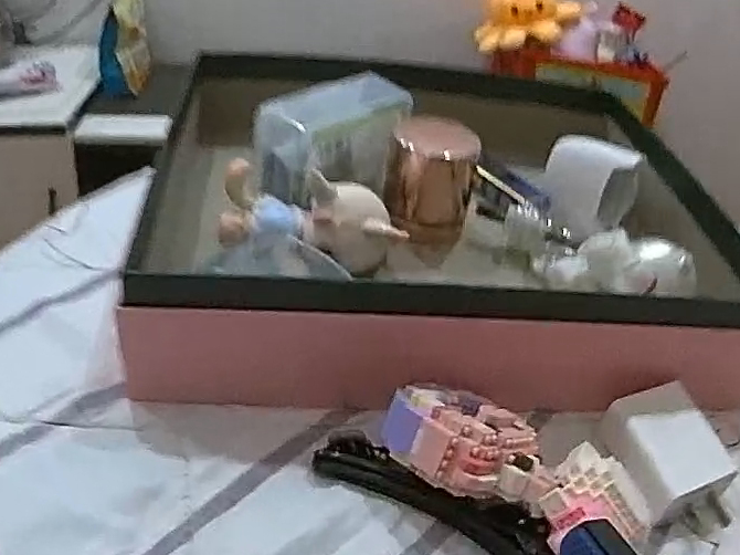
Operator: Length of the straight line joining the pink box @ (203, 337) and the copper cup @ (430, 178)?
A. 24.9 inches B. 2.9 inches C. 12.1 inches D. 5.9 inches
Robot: D
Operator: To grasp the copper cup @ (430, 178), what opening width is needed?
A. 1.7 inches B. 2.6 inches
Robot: A
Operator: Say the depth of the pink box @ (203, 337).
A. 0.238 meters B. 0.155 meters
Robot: A
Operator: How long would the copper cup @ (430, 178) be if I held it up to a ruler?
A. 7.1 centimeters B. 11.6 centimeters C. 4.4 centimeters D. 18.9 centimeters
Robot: A
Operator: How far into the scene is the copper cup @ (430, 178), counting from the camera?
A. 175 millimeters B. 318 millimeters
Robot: B
